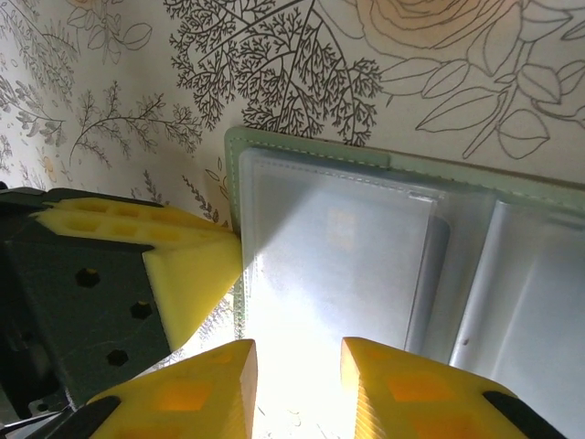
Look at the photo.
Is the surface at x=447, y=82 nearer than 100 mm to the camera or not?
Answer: Yes.
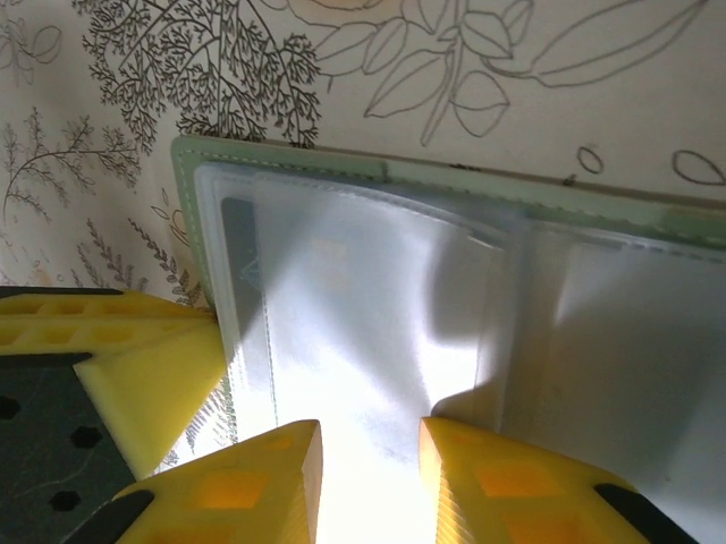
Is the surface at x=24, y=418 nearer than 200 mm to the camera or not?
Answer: Yes.
